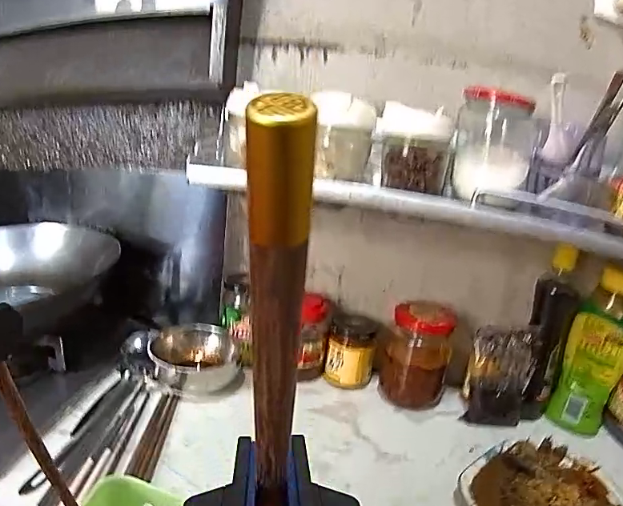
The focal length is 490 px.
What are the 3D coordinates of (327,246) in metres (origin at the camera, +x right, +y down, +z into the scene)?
(0.023, -0.009, 0.693)

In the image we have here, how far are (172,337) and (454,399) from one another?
16.24 inches

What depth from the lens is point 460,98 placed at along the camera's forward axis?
609mm

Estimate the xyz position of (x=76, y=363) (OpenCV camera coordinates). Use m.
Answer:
(-0.327, 0.146, 0.618)

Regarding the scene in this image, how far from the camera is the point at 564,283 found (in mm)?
612

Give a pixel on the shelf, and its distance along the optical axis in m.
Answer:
[519, 222], 0.507 m

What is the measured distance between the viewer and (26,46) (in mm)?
649

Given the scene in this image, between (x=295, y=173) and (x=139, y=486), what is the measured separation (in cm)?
29.8

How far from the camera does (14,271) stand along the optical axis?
0.69 meters

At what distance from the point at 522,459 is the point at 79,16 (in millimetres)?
820

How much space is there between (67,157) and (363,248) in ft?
1.61

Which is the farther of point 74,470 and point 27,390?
point 27,390

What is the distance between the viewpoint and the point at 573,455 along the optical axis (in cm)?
56.4

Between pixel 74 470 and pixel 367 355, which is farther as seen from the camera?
pixel 367 355

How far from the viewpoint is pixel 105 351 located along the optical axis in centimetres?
67.0

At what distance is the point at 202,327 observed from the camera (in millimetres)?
684

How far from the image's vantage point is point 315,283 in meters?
0.71

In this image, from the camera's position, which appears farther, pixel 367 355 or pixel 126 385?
pixel 367 355
